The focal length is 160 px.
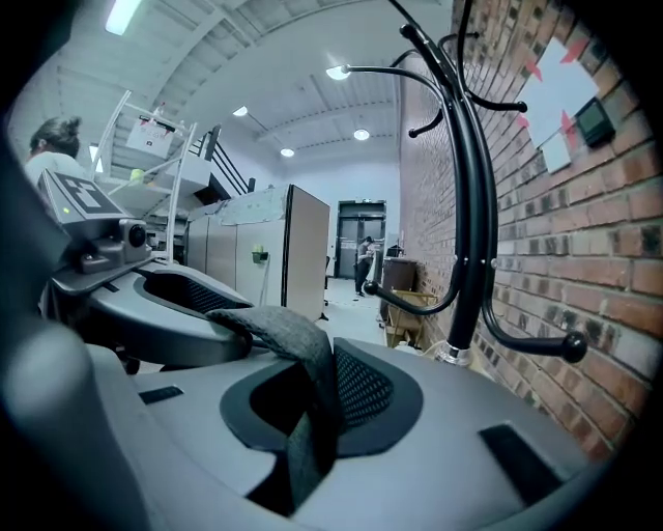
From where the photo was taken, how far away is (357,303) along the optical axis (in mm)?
3269

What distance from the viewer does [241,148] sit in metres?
3.87

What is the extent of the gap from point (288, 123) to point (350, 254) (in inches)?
192.44

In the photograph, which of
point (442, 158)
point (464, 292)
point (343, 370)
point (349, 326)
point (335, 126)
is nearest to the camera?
point (343, 370)

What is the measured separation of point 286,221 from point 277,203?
0.825 ft

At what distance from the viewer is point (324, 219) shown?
2.29 m

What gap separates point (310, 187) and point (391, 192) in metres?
2.90

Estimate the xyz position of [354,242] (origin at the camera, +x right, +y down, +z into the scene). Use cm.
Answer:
(89.7, -77.5, 529.5)

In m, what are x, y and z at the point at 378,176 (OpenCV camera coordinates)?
(1.664, -2.930, 4.678)

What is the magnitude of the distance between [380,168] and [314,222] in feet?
13.76

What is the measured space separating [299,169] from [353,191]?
2.42 metres

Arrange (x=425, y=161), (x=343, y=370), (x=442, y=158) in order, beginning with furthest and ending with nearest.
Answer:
(x=425, y=161) > (x=442, y=158) > (x=343, y=370)

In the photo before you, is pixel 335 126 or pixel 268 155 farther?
pixel 268 155

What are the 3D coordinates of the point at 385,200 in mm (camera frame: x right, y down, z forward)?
(1846, -2067, 4670)

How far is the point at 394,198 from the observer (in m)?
4.55

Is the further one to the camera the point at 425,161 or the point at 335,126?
the point at 335,126

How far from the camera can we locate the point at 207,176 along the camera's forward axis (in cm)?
265.4

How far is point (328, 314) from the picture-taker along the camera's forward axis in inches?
105.84

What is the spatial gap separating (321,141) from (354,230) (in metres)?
3.61

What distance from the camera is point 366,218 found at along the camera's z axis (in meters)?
5.08

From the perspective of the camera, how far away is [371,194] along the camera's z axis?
15.858 feet

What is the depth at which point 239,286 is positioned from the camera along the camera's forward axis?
1.91 m
